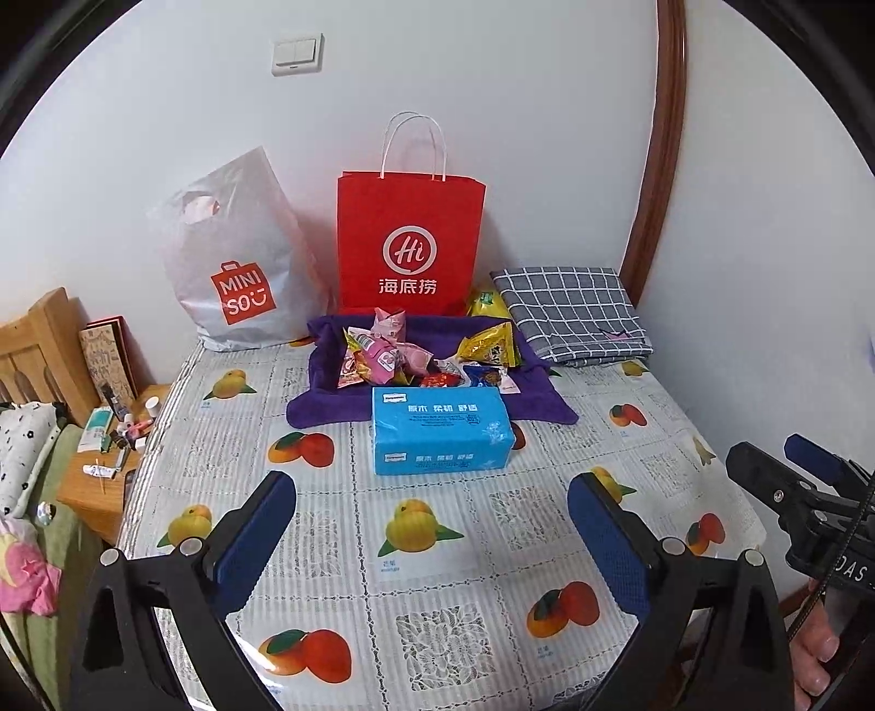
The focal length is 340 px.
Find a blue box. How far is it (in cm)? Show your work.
Pixel: (426, 430)
Endpoints: (374, 431), (512, 431)
Span in pixels = 512 - 374 = 138 px
Real span ≈ 15.0 cm
Distance from the camera = focal length × real span / span in pixels = 340 × 15.0 / 138 = 37.0 cm
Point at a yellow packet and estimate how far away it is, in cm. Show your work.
Pixel: (490, 347)
Endpoints: (457, 357), (513, 343)
Span in pixels = √((513 - 457)² + (357 - 343)²) = 58 px
Real span ≈ 8.8 cm
Distance from the camera = focal length × real span / span in pixels = 340 × 8.8 / 58 = 51.6 cm
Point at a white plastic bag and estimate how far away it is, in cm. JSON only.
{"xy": [238, 257], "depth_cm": 40.4}
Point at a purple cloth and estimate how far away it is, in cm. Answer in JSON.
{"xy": [323, 403], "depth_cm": 40.0}
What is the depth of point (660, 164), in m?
0.534
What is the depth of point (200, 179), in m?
0.292
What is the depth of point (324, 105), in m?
0.417
